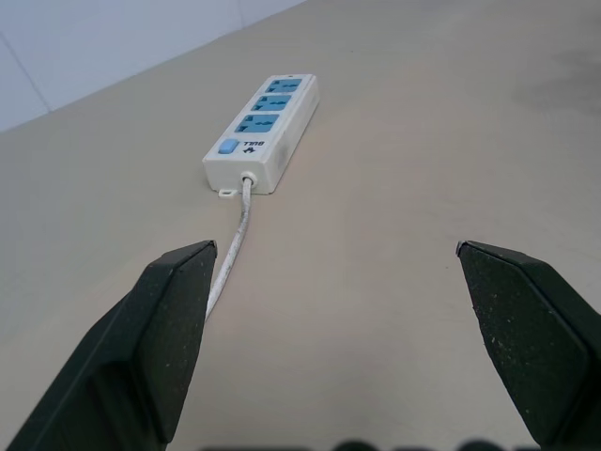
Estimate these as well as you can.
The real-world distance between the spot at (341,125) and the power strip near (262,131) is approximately 8.4 centimeters.
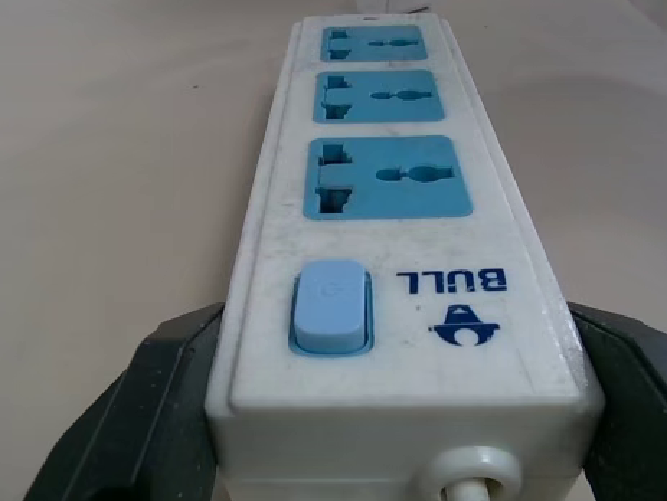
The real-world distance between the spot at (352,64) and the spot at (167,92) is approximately 8.6 centimeters.
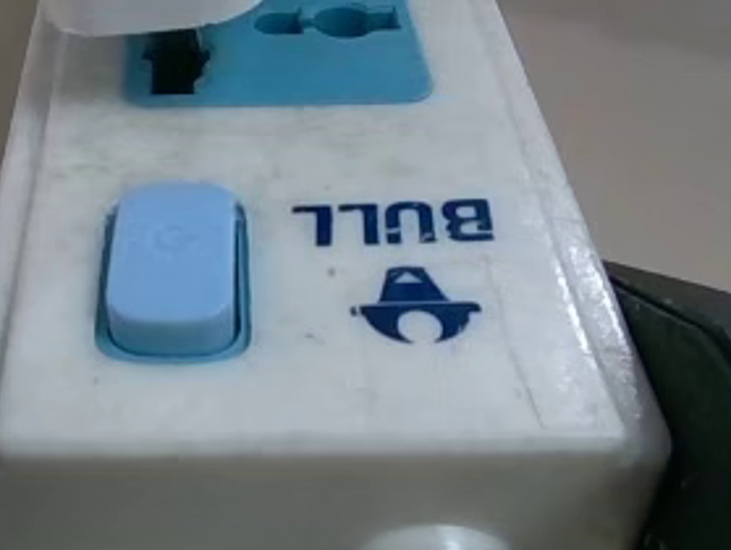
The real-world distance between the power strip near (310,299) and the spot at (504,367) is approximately 1.7 centimeters.
